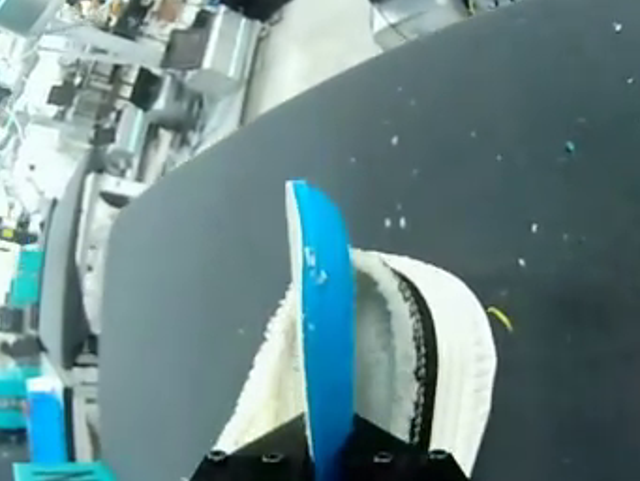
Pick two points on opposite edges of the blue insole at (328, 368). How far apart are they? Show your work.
Actual size ≈ 1.2 cm
Endpoints: (305, 370), (355, 366)
Apparent size = sqrt((355 - 305)^2 + (370 - 366)^2) = 50 px
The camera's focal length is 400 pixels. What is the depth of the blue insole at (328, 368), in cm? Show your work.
Depth = focal length * actual size / apparent size = 400 * 1.2 / 50 = 9.6 cm
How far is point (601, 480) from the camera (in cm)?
10.2
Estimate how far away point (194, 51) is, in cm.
157.8
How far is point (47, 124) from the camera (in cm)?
274.7
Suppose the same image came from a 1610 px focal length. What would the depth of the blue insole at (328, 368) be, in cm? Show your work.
Depth = focal length * actual size / apparent size = 1610 * 1.2 / 50 = 38.6 cm
